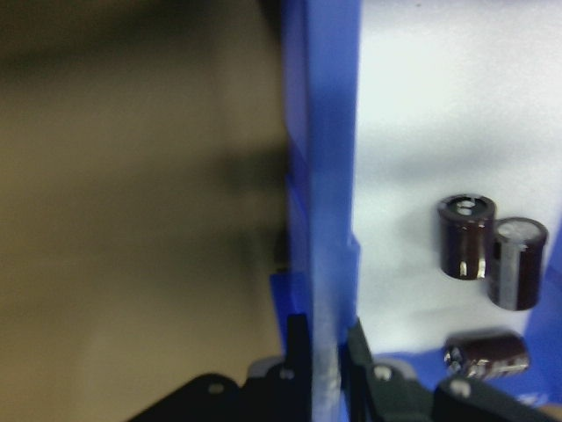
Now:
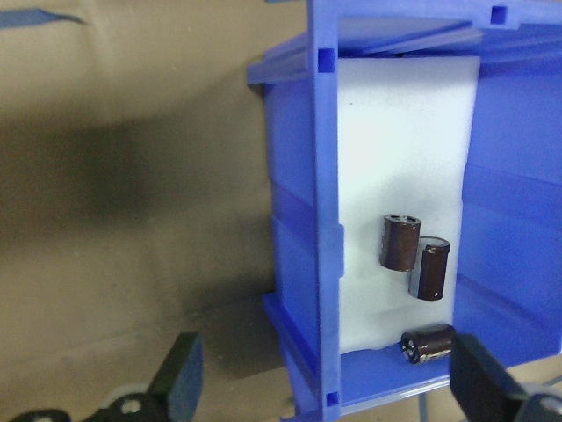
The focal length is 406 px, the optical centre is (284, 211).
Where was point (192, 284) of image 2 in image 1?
out of view
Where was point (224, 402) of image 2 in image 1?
out of view
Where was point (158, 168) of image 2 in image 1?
out of view
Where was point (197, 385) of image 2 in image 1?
on the gripper
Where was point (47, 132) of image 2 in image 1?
out of view
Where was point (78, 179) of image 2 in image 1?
out of view
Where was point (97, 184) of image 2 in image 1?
out of view
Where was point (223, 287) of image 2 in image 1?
out of view
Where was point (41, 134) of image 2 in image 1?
out of view
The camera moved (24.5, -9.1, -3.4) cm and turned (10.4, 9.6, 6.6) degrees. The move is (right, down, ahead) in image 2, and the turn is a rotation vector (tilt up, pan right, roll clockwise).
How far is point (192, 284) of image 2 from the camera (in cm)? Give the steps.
Same point in image 1: out of view, so can't triangulate
Estimated depth ≈ 32.6 cm
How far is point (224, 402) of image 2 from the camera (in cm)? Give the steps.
Same point in image 1: out of view, so can't triangulate
Estimated depth ≈ 36.1 cm
